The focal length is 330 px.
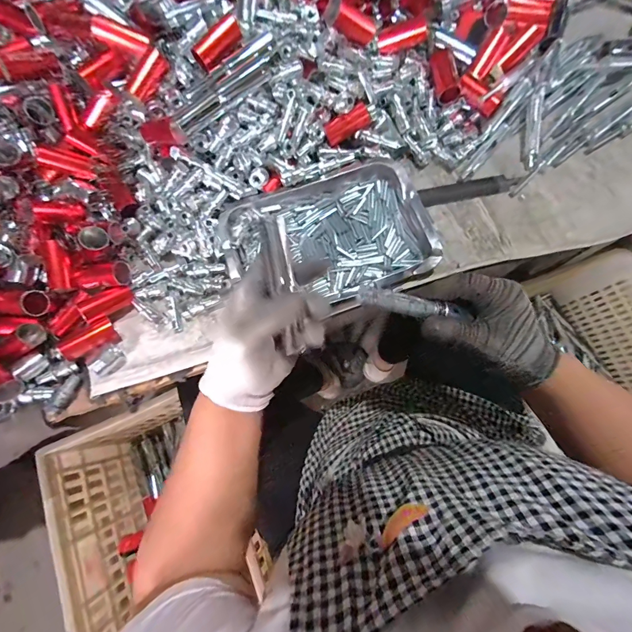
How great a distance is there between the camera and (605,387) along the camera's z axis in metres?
0.31

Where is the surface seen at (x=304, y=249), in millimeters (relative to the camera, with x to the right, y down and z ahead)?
(-15, -88, 442)

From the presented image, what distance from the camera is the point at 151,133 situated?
0.44 meters

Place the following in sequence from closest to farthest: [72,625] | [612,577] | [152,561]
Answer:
1. [612,577]
2. [152,561]
3. [72,625]

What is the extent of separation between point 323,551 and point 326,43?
0.55 meters

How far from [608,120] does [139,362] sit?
713mm

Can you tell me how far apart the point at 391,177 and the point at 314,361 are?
598 mm

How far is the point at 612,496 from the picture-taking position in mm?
219

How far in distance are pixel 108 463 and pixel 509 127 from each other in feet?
3.62

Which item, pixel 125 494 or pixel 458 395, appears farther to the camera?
pixel 125 494

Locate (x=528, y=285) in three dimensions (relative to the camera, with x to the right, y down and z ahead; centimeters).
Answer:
(62.9, -8.9, 98.4)

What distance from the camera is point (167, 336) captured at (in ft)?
1.40

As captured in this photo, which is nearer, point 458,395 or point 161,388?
point 161,388

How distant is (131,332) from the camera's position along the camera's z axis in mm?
447

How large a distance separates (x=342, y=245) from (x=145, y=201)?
26.9 centimetres

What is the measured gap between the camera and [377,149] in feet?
1.50

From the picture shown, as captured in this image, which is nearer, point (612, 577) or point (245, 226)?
point (612, 577)

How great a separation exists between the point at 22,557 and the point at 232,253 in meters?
1.31

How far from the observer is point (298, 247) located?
1.453 ft

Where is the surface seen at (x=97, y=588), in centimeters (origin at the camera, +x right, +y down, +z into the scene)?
(-44.3, 55.2, 67.5)

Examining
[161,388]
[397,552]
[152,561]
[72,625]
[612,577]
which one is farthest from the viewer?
[72,625]

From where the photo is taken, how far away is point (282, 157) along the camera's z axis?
443 mm

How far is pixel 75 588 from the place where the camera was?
0.64 metres
